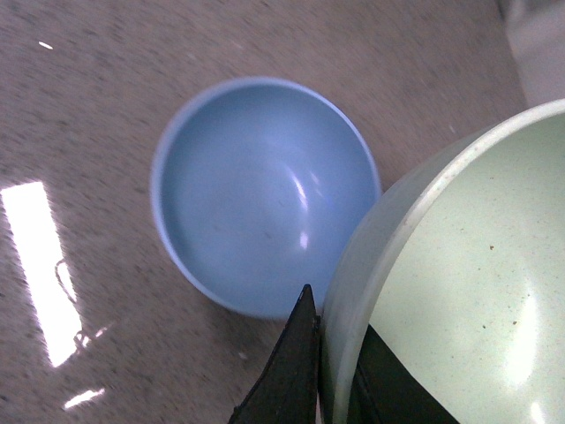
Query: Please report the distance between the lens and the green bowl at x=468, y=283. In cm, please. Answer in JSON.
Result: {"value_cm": 14.3}
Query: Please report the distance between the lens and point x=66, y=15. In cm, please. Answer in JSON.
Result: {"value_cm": 21.8}
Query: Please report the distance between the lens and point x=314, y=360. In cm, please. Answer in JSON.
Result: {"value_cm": 7.2}
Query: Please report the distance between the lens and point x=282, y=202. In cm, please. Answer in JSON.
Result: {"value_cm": 24.9}
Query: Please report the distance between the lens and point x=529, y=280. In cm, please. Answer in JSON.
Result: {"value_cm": 15.0}
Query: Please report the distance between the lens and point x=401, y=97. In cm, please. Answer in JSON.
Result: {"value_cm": 32.2}
